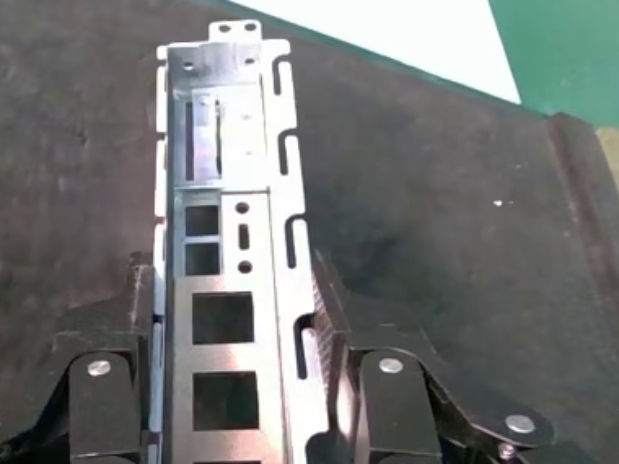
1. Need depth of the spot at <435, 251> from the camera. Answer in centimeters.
24.6 cm or so.
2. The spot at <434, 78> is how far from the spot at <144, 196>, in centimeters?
16.0 cm or so.
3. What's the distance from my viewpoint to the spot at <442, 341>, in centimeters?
About 22.6 cm.
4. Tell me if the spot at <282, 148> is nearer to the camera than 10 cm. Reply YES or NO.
NO
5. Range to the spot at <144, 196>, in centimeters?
Roughly 17.8 cm from the viewpoint.
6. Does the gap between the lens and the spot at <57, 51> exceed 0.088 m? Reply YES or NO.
YES
